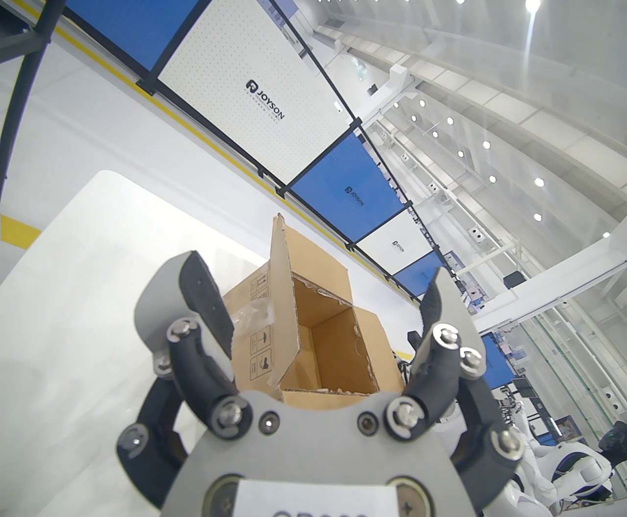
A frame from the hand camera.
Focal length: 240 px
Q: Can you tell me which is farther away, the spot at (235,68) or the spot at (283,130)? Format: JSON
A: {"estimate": "spot at (283,130)"}
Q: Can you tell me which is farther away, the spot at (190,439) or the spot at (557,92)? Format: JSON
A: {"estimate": "spot at (557,92)"}
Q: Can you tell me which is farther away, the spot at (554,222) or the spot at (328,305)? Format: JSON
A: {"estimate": "spot at (554,222)"}
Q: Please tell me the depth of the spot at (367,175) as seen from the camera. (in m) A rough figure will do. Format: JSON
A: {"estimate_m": 2.7}
